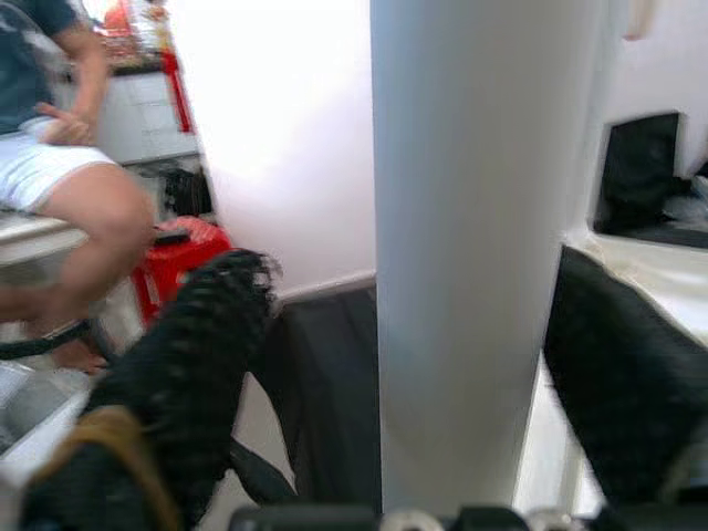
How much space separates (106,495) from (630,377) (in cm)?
7.5

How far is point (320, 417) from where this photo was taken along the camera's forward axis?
381mm

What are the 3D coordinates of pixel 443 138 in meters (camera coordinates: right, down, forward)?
(0.012, -0.017, 0.061)

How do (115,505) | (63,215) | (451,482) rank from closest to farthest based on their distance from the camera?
(115,505) → (451,482) → (63,215)

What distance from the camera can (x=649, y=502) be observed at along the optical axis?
0.06 metres

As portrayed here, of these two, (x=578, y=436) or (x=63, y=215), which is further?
(x=63, y=215)

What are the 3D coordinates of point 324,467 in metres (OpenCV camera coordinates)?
(-0.023, 0.158, 0.342)

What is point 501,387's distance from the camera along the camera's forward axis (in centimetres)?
8.0

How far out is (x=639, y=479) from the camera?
6.3 centimetres

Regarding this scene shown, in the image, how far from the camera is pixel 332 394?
40.1 cm

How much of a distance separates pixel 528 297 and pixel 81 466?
70 millimetres

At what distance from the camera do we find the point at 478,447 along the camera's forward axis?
0.09 m

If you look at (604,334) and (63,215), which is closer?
(604,334)

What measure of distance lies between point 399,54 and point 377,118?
0.036 ft

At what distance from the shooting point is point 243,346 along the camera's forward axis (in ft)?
0.28

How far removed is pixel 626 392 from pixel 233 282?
70 mm

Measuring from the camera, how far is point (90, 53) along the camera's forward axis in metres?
1.01

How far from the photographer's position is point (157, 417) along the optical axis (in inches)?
2.72

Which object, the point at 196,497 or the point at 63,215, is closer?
the point at 196,497

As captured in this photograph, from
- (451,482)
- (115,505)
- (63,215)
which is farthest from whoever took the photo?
(63,215)

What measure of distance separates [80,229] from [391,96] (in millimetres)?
975

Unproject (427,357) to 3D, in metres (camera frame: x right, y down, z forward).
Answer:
(0.013, 0.017, 0.079)
